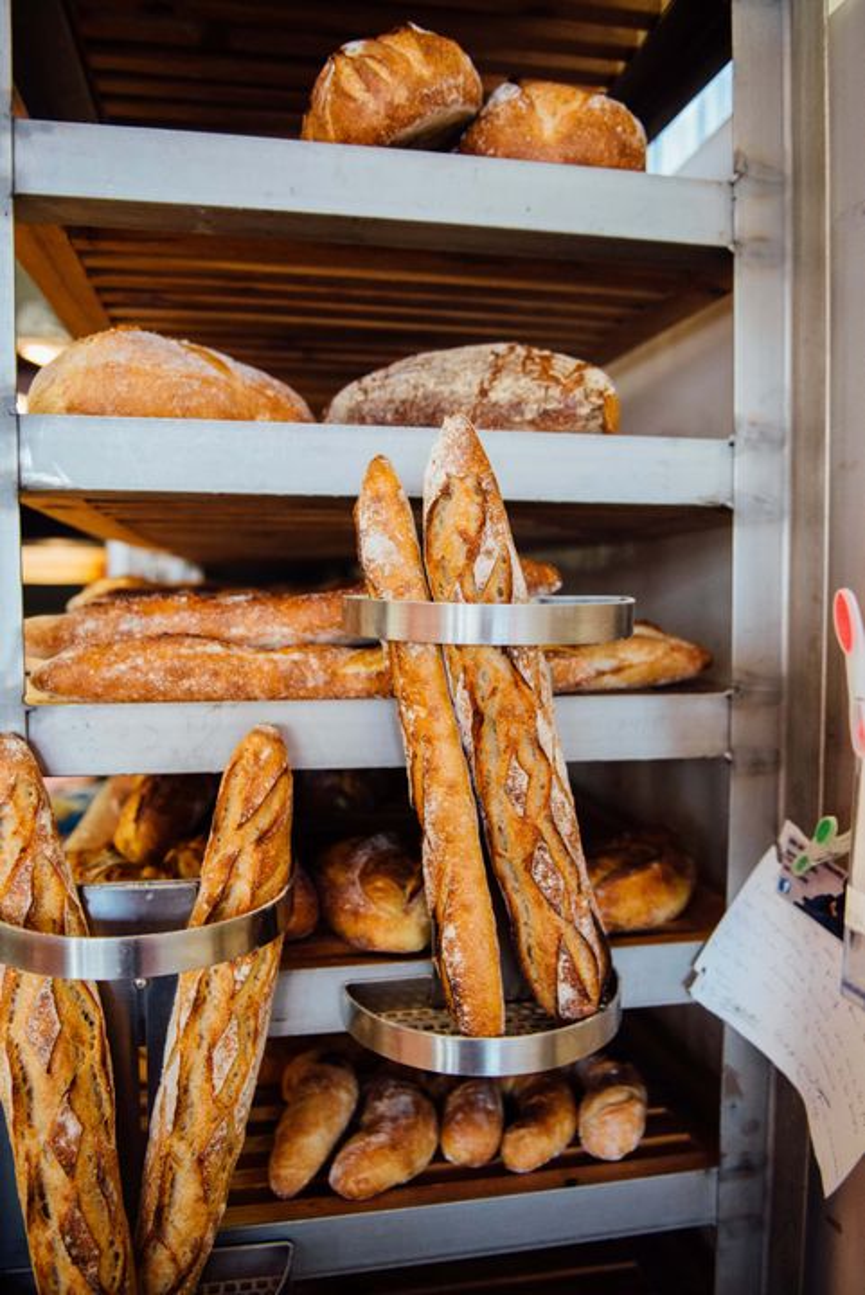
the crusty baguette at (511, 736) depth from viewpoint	86.2 centimetres
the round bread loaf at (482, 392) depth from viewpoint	110.6 centimetres
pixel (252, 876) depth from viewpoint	92.4 centimetres
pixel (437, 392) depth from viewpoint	111.7 centimetres
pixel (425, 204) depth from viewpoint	99.9 centimetres
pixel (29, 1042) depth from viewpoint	86.6 centimetres
